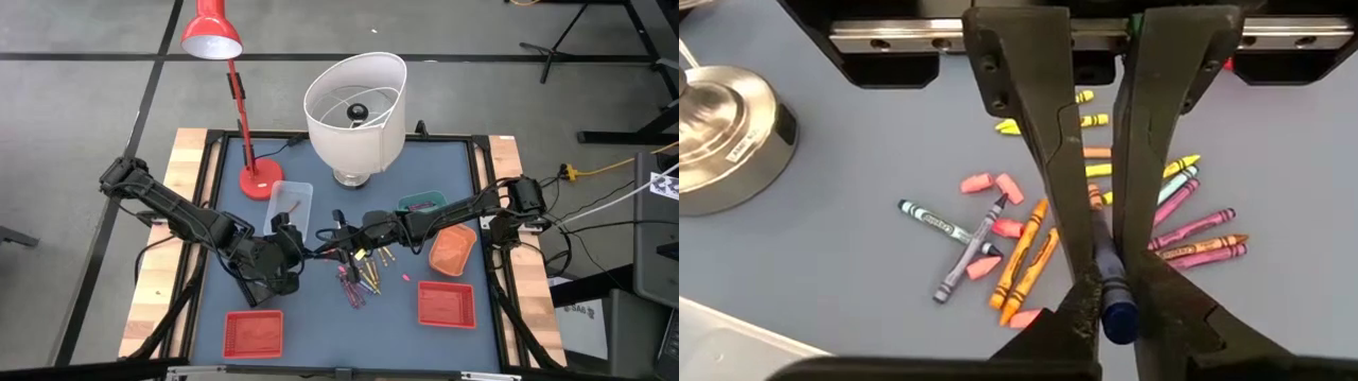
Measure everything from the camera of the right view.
Please tell me the depth of the dark blue crayon at 1117,303 as seen from the camera.

About 9 cm.

What's the camera's distance to the point at 1301,20?

About 14 cm.

Compare the point at 716,142 with the point at 1237,19: which one is closer to the camera?

The point at 1237,19.

The point at 746,313 is less than 80 cm from camera, true?

Yes.

which one closer to camera, the point at 1044,295 or the point at 795,67?

The point at 1044,295.

